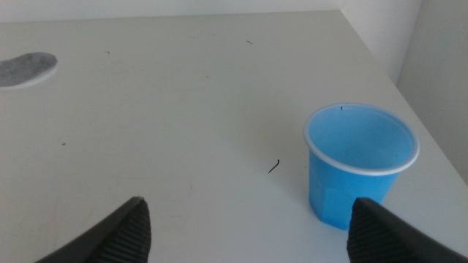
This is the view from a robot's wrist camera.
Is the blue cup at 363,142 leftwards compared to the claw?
No
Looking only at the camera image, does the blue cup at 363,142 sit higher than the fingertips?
Yes
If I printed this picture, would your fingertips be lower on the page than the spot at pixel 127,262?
No
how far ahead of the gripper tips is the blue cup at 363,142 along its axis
Approximately 5.2 inches
